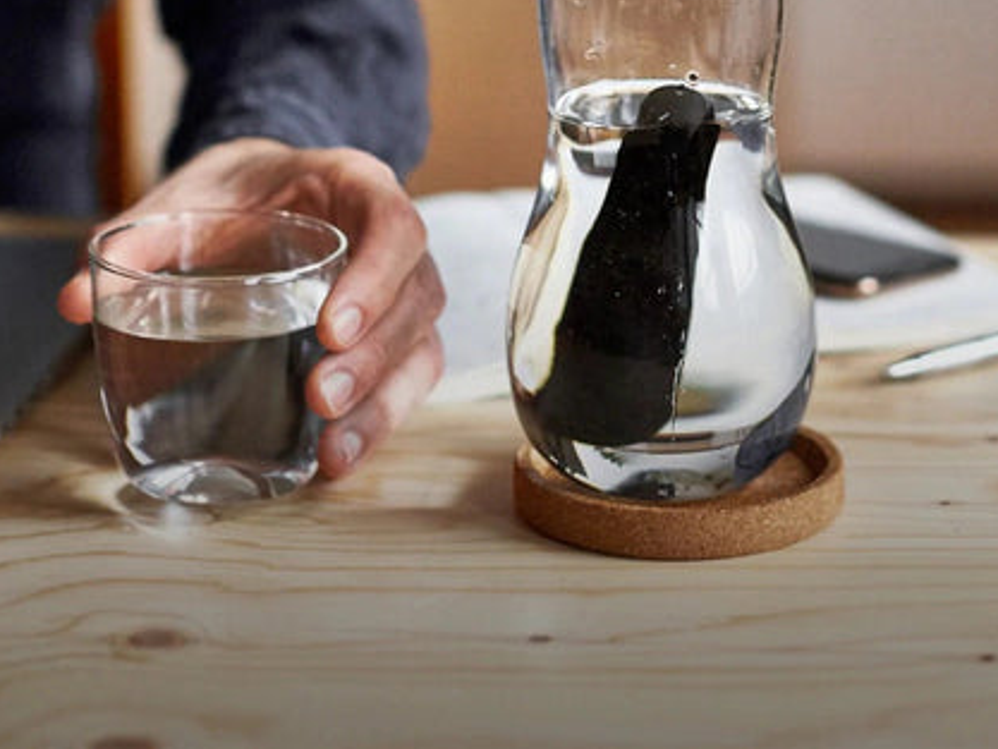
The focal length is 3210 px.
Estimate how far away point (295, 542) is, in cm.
102.6
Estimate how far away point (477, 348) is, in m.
1.170
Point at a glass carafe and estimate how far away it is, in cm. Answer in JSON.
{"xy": [659, 123], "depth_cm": 101.1}
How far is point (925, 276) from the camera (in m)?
1.260
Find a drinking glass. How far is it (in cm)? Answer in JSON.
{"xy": [211, 348], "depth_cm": 104.0}
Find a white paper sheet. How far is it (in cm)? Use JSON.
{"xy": [841, 324], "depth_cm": 120.6}
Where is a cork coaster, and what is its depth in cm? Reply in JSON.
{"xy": [688, 522], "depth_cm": 100.8}
